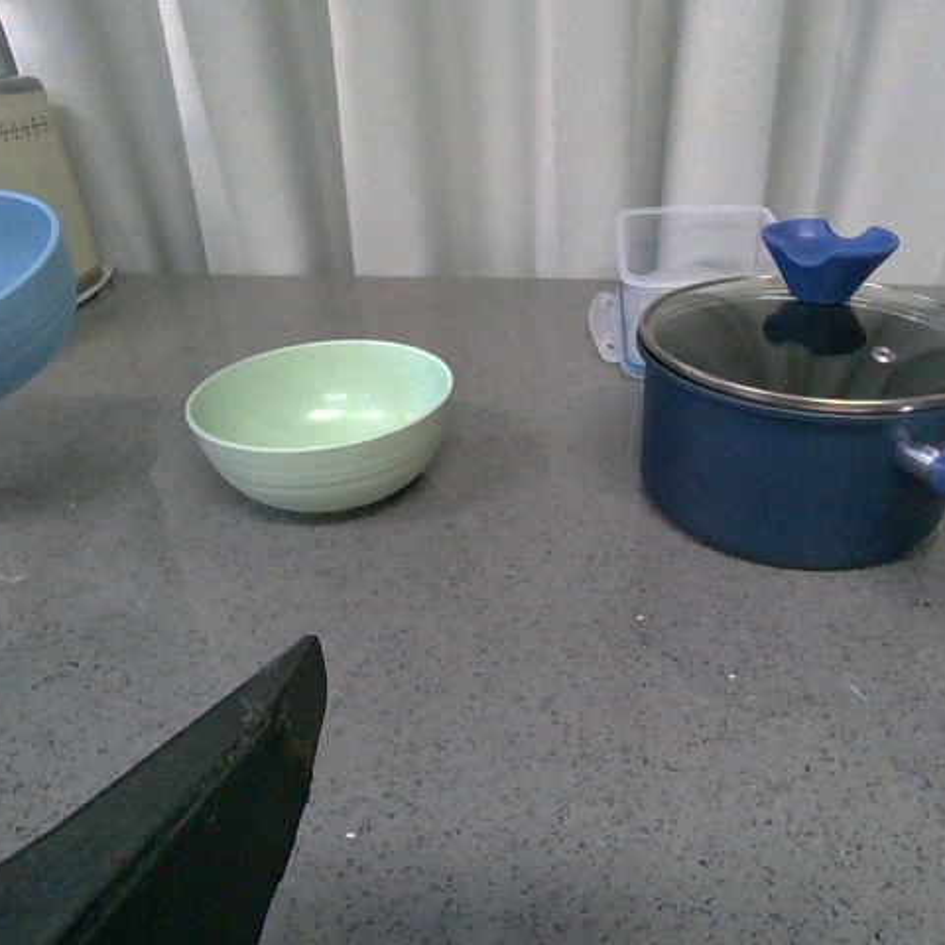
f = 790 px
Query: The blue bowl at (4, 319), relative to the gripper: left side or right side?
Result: Left.
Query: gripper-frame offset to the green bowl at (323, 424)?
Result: 0.155 metres to the left / 0.134 metres down / 0.345 metres forward.
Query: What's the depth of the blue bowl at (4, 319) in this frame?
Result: 0.327 metres.
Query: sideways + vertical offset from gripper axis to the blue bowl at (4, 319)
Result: 0.246 metres to the left / 0.035 metres down.
